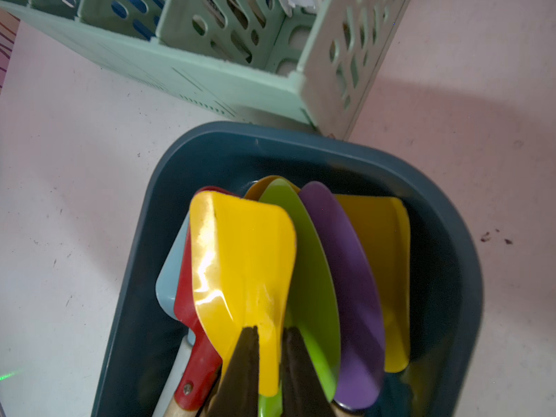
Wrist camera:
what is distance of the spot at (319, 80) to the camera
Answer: Its depth is about 9.6 centimetres.
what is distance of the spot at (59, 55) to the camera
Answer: Its depth is about 33.6 centimetres.
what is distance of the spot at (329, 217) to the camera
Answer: Its depth is about 10.0 centimetres.
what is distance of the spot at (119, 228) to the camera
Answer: Its depth is about 25.2 centimetres.
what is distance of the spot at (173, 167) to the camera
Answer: Its depth is about 14.3 centimetres.
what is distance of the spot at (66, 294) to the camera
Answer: Its depth is about 28.3 centimetres.
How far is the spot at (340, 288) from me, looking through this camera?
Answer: The spot at (340, 288) sits about 9.9 centimetres away.
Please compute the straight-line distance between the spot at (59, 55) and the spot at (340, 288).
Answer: The distance is about 48.3 centimetres.
